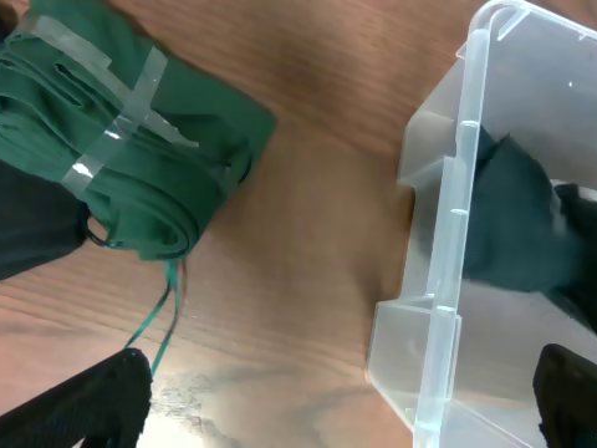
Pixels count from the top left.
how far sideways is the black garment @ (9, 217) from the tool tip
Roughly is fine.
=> Left: 8in
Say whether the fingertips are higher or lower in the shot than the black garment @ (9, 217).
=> Lower
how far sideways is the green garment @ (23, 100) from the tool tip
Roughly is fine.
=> Left: 7in
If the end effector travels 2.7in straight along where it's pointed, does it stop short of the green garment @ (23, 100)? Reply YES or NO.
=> YES
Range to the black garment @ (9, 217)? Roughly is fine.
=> Approximately 10in
